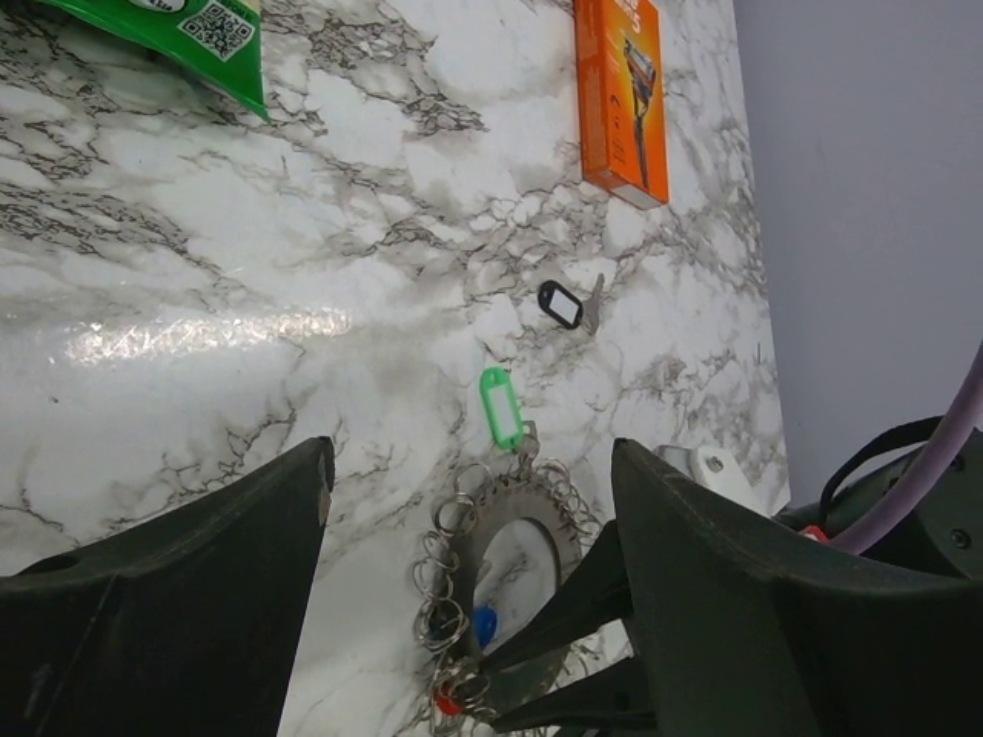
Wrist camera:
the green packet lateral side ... Left
